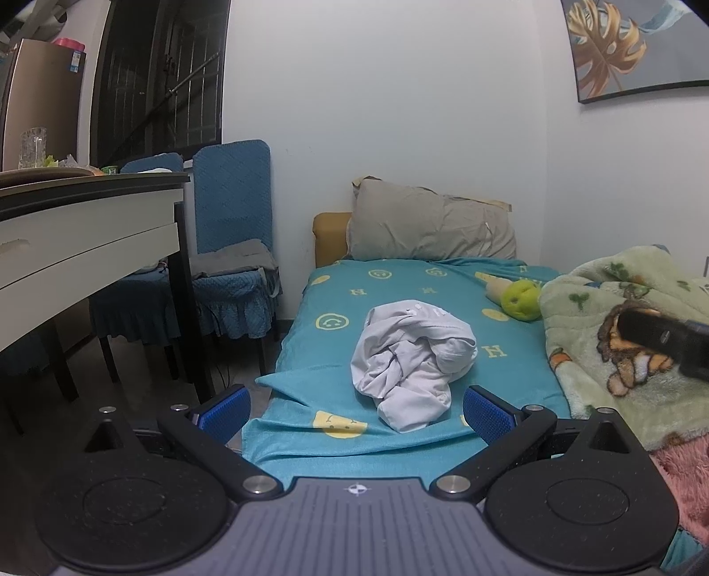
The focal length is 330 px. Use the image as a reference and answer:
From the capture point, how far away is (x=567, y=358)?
510 mm

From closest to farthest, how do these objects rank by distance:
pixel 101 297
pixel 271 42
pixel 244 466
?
pixel 244 466, pixel 101 297, pixel 271 42

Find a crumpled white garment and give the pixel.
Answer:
(410, 359)

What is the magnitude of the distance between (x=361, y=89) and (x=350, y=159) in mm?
338

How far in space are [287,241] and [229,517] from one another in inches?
57.40

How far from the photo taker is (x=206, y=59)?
3.793ft

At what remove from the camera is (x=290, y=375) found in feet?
1.756

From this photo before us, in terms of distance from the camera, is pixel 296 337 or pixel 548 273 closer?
pixel 296 337

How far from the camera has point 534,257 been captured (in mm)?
1493

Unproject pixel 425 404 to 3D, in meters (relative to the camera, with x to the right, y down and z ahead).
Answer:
(0.086, 0.124, 0.404)

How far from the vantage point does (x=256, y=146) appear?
1262 mm

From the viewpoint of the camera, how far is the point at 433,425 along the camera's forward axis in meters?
0.400

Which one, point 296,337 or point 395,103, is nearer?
point 296,337

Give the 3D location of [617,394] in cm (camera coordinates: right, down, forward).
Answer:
(41.6, 13.8, 39.3)

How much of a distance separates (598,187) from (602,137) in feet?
0.705

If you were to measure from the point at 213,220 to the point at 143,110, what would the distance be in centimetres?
82.8

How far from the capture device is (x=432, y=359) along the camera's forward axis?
1.503 feet

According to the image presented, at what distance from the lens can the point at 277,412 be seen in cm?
46.0
